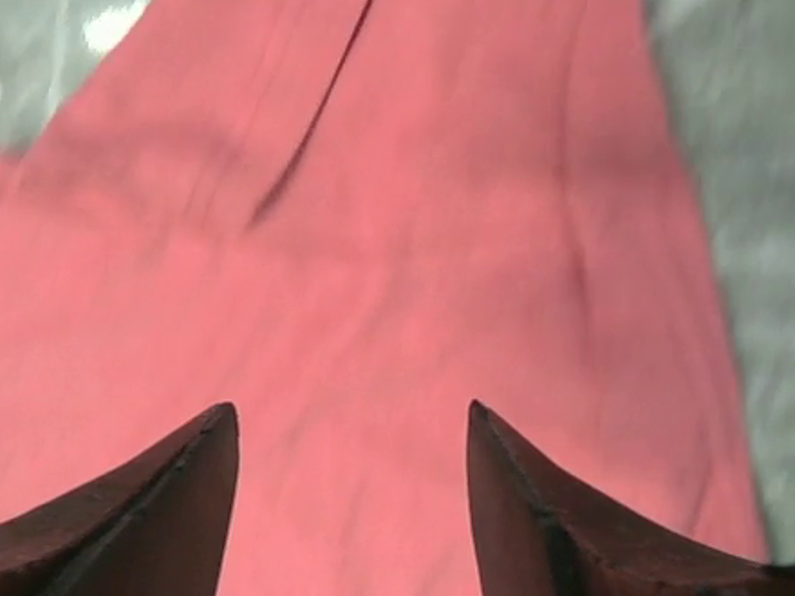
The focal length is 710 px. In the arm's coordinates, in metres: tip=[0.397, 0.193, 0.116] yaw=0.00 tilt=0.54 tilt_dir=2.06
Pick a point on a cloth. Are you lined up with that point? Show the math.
Cloth: at (369, 188)
Going straight down, the gripper lands at: (442, 278)
Gap right in the image ≈ -0.025 m
Gap up in the image ≈ 0.029 m
Image right, in the arm's axes = (cos(yaw), sin(yaw)) = (cos(0.00), sin(0.00)) = (1.000, 0.000)
Image up, in the arm's axes = (-sin(yaw), cos(yaw)) = (0.000, 1.000)
Move = gap right × image right + gap up × image up = -0.025 × (1.000, 0.000) + 0.029 × (0.000, 1.000) = (-0.025, 0.029) m
Target = tip + move = (0.397, 0.193) + (-0.025, 0.029) = (0.372, 0.222) m
Distance to move = √((-0.025)² + 0.029²) = 0.038 m
Lined up (within 0.02 m)? 0.038 ≥ 0.02, so no
